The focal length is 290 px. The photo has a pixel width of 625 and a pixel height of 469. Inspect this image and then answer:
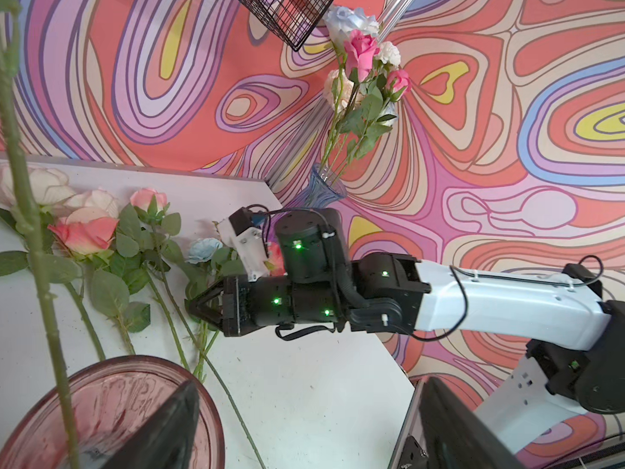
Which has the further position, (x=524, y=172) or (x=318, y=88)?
(x=318, y=88)

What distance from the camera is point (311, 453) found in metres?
0.443

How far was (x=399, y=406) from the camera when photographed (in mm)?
657

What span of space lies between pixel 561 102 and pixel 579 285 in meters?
0.481

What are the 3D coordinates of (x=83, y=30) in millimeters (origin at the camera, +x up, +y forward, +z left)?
(275, 407, 330)

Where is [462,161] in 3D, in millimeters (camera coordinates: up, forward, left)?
(166, 707, -367)

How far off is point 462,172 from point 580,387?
50.0 centimetres

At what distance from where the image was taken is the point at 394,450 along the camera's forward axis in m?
0.563

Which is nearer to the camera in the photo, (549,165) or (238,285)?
(238,285)

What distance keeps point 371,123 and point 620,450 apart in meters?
0.815

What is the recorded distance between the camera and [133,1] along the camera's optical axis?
42.1cm

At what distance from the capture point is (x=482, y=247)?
27.53 inches

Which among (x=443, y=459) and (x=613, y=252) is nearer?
(x=443, y=459)

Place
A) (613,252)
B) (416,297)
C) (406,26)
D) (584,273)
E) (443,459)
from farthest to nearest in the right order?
(406,26)
(613,252)
(584,273)
(416,297)
(443,459)

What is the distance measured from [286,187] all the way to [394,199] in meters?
0.371

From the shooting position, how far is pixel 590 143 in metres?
0.591

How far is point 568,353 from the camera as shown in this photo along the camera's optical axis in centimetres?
33.0

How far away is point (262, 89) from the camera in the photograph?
70.0 centimetres

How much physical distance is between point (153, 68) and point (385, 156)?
0.575 metres

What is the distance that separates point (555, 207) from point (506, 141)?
0.168 metres

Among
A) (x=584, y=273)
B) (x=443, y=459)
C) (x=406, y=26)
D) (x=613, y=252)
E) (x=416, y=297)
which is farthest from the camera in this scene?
(x=406, y=26)

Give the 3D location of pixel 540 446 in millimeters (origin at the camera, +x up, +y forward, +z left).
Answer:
(-470, 687, -537)

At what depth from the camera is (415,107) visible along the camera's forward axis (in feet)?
2.477
